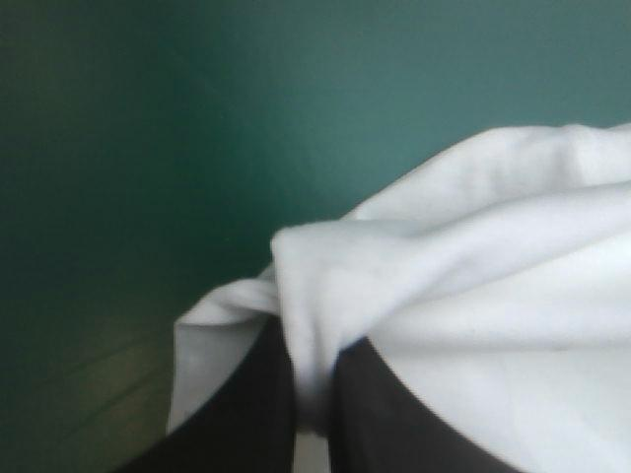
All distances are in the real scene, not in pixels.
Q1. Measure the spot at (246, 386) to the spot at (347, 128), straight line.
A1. 12.3 cm

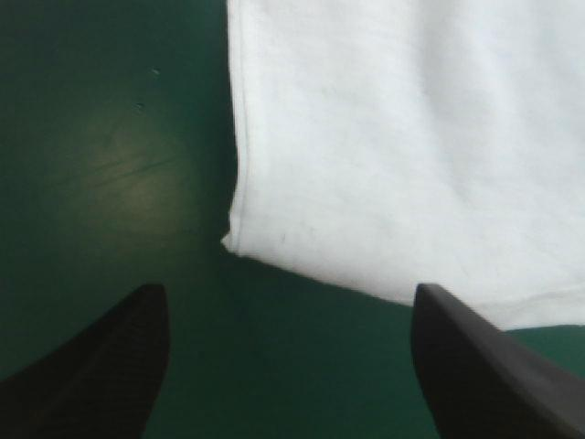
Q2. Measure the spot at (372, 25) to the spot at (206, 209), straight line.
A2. 8.6 cm

